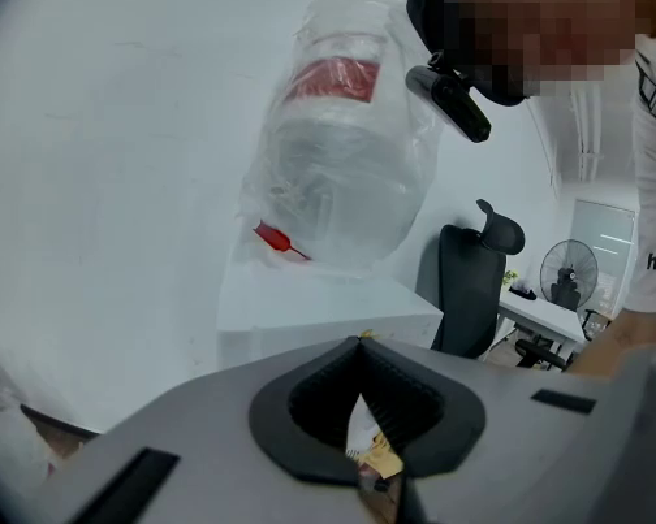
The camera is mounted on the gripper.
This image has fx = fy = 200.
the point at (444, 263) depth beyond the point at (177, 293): 188 mm
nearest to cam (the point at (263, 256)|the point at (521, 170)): the point at (263, 256)
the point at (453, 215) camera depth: 630 mm
